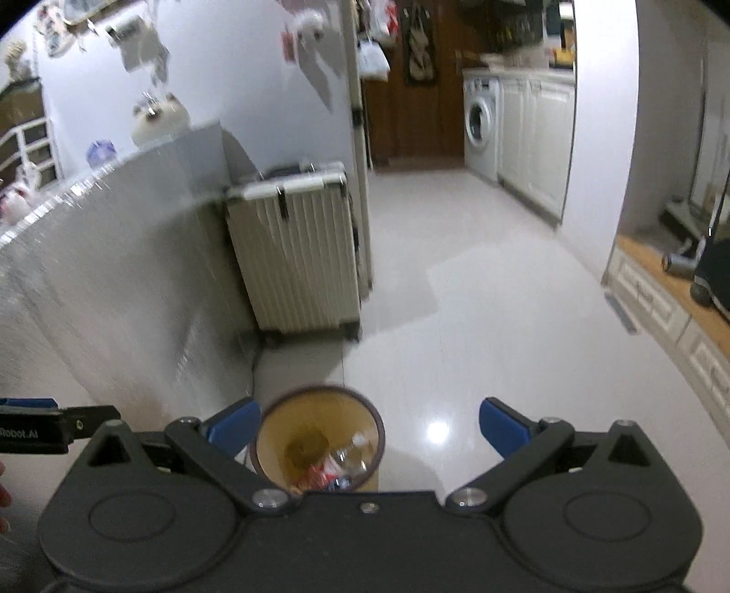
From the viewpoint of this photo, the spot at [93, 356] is 32.8 cm away.
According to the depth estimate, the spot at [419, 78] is 244.5 cm from the camera.
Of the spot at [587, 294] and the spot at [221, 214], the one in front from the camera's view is the spot at [221, 214].
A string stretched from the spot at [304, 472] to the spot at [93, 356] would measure 49.6 cm.
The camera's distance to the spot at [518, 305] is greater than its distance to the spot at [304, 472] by 55.1 cm.
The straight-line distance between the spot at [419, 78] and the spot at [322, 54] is 221.4 cm.
